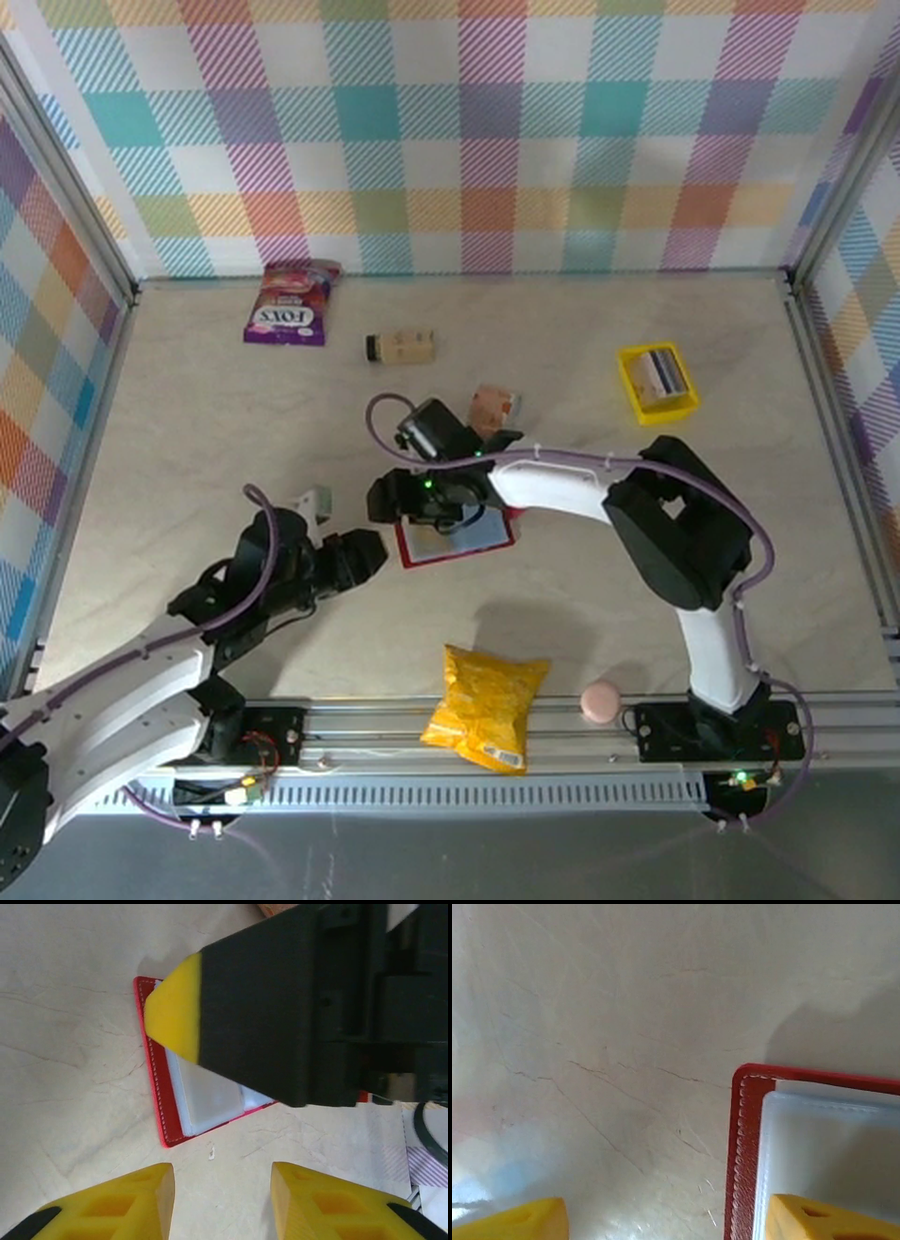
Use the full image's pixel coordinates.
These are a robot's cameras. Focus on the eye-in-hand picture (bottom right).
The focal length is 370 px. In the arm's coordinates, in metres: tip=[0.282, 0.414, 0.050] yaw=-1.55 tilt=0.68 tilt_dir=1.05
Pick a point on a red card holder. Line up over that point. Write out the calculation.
Red card holder: at (853, 1151)
Spot straight below the gripper: (725, 1173)
Offset right in the picture ≈ 0.037 m
Offset up in the picture ≈ 0.015 m
Picture right, in the arm's axes = (cos(yaw), sin(yaw)) = (cos(-1.55), sin(-1.55)) = (0.021, -1.000)
Picture up, in the arm's axes = (-sin(yaw), cos(yaw)) = (1.000, 0.021)
Move = offset right · picture right + offset up · picture up = 0.037 · (0.021, -1.000) + 0.015 · (1.000, 0.021) = (0.016, -0.037) m
New position = tip + move = (0.282, 0.414) + (0.016, -0.037) = (0.298, 0.377) m
Length of the move = √(0.016² + (-0.037)²) = 0.040 m
Lined up before moving (within 0.02 m)? 0.040 ≥ 0.02, so no
